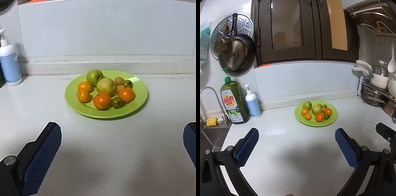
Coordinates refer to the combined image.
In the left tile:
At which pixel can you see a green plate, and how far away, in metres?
[139, 103], 0.426 metres

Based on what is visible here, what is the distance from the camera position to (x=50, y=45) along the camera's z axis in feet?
1.851

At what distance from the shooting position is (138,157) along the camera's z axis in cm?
31.9

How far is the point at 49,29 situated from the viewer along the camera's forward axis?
530mm

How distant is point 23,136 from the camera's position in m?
0.378

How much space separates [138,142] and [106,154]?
0.070 m

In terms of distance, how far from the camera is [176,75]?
1.833 feet

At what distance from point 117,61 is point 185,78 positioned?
0.784 feet

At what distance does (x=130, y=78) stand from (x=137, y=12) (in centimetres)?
20.3

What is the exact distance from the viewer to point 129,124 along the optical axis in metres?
0.397

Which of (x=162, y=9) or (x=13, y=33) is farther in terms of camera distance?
(x=13, y=33)

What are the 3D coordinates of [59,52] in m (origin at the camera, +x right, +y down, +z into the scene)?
(-0.132, -0.151, 0.576)

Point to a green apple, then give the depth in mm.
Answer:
(94,76), 497 mm

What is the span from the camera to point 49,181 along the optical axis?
28.7 centimetres

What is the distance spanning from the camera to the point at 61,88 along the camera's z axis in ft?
1.757

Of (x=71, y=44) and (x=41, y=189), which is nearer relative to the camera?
(x=41, y=189)

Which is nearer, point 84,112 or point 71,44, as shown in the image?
point 84,112

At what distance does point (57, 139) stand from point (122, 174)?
21.9cm

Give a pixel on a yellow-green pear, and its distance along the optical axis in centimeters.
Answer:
(106, 85), 45.2 centimeters

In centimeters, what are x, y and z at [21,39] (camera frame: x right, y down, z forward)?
(-27.5, -19.4, 55.6)
